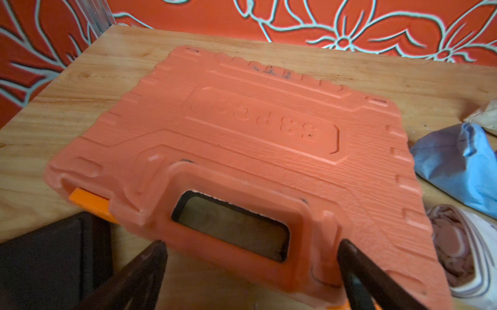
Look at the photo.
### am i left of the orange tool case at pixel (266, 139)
yes

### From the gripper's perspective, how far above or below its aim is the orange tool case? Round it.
3 cm up

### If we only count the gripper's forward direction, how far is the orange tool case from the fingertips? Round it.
7 cm

